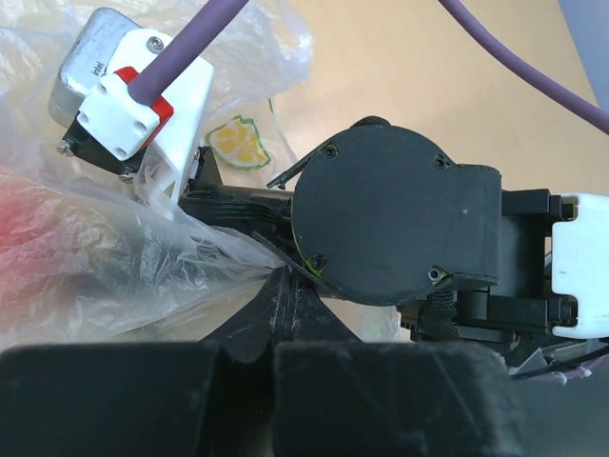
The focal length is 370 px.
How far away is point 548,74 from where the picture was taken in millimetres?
520

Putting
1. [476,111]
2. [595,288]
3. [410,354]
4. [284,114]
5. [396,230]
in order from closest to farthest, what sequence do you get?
1. [410,354]
2. [396,230]
3. [595,288]
4. [284,114]
5. [476,111]

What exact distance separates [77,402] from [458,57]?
521 millimetres

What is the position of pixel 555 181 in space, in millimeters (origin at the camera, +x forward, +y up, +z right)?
(502, 71, 338)

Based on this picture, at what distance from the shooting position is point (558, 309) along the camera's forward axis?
6.17 inches

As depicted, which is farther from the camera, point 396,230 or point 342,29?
point 342,29

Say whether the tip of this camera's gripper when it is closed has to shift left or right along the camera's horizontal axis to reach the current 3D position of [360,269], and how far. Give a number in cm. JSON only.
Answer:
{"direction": "right", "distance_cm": 2.2}

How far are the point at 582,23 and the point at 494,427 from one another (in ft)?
2.39

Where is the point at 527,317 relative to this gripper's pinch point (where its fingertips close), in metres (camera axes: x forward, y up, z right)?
(0.012, -0.020, 0.103)

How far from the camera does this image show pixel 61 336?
0.834 feet

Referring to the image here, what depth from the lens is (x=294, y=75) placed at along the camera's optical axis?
1.162ft

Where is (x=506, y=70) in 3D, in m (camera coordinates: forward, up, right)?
(0.485, 0.214, 0.262)

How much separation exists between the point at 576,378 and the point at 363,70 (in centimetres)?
47.2

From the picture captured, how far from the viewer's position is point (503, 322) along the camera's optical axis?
168mm

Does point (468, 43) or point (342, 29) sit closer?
point (342, 29)

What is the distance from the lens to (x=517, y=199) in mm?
173

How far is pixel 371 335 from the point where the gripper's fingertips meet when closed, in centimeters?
22.7

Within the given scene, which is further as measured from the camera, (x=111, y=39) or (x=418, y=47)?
(x=418, y=47)

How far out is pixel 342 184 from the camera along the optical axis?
0.12 m

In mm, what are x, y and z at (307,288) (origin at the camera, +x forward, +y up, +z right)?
(117, -17, 0)

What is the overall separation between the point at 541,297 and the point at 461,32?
414mm

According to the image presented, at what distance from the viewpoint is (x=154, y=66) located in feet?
0.38

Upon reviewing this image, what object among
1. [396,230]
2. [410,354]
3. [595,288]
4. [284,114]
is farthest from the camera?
[284,114]

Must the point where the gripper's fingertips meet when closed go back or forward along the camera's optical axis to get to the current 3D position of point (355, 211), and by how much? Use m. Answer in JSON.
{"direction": "back", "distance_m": 0.031}

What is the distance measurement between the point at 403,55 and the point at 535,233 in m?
0.32

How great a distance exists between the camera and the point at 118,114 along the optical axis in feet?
0.39
